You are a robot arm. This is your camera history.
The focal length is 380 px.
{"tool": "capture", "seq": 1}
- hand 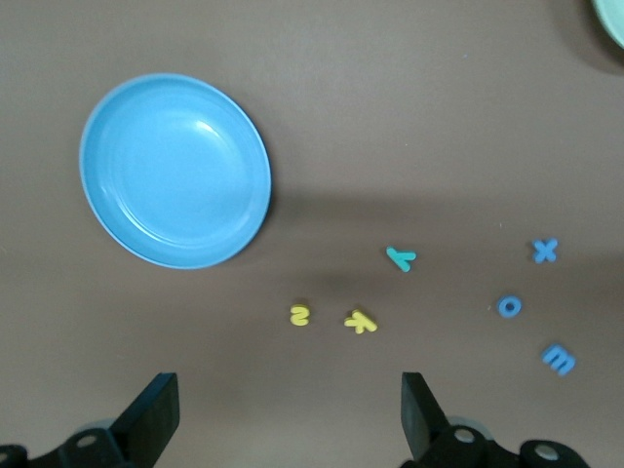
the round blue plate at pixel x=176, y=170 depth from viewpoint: 15.8 inches.
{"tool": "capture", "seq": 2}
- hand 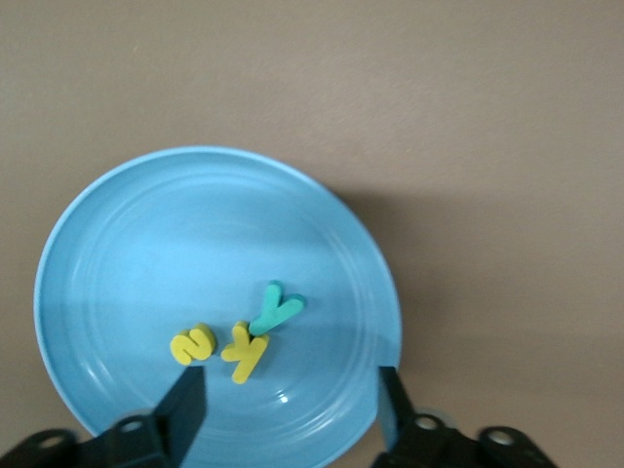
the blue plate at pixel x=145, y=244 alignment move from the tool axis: 3.3 inches left, 2.2 inches up.
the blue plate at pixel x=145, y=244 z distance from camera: 8.3 inches.
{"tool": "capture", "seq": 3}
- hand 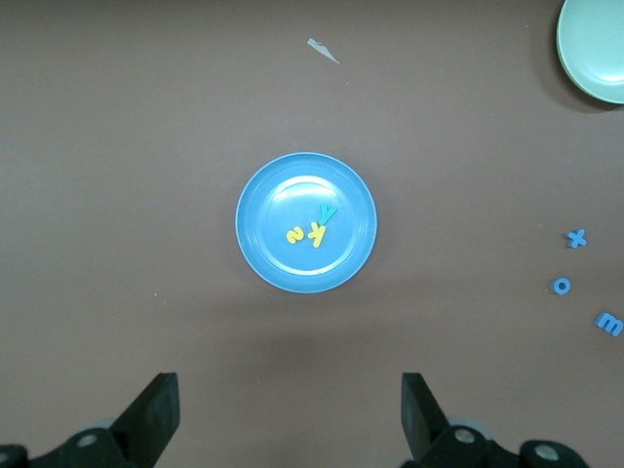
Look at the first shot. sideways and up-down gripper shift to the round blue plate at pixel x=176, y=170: 5.4 inches left, 4.4 inches up.
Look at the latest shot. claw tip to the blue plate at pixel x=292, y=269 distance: 15.2 inches.
